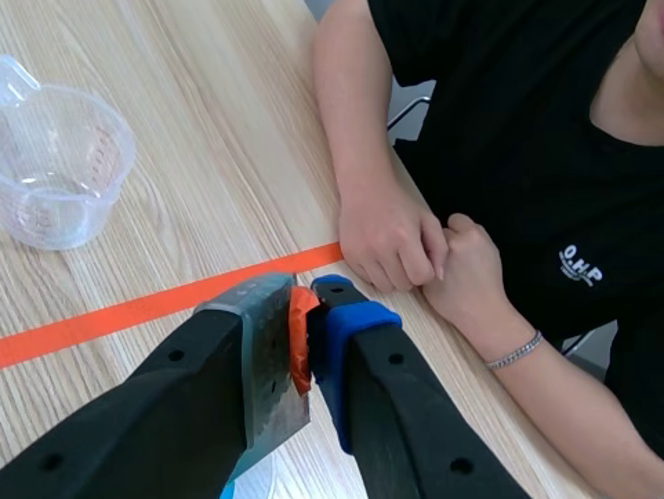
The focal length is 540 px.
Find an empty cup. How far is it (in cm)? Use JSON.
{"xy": [47, 162], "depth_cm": 40.4}
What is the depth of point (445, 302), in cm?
55.0
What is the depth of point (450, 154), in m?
0.64
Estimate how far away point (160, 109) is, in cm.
50.2
